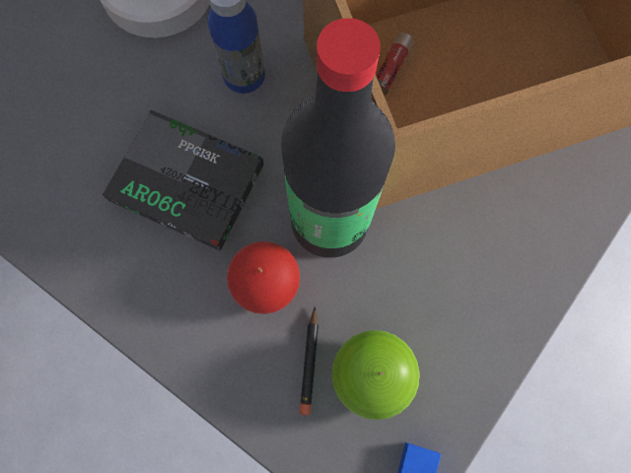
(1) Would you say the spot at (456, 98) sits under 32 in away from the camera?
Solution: yes
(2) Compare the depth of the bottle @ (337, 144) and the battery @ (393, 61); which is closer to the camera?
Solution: the bottle
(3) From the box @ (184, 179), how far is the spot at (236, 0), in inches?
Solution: 6.7 in
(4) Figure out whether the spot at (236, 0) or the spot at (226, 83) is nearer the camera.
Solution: the spot at (236, 0)
